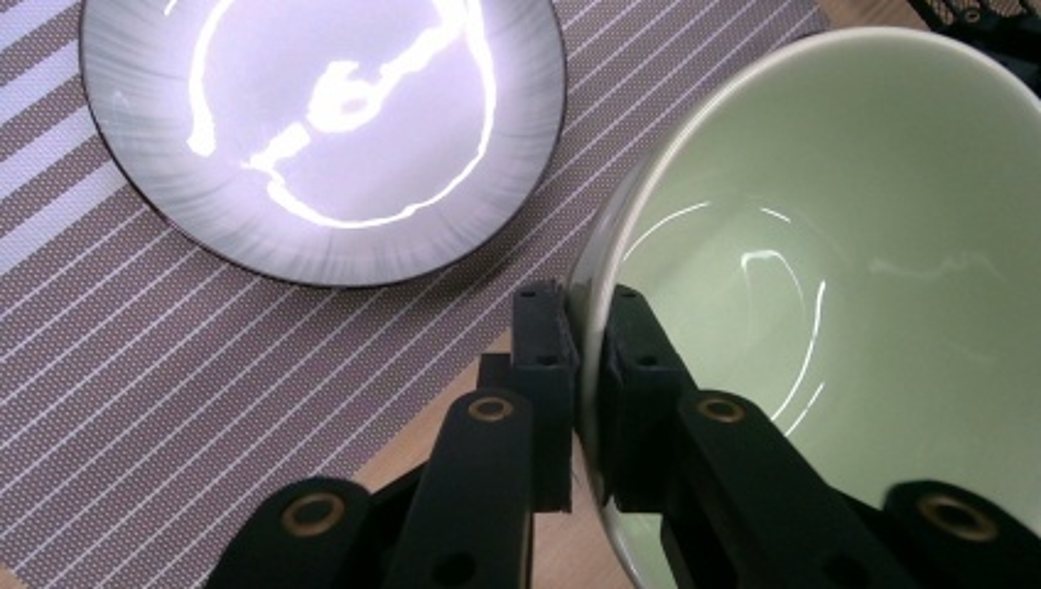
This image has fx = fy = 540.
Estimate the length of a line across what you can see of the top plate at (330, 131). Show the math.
Physical span ≈ 16.4 cm
Edges: (109, 143), (553, 143)
Apparent span = 553 - 109 = 444 px
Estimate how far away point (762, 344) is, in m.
0.18
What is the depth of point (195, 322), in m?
0.22
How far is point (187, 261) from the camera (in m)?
0.22
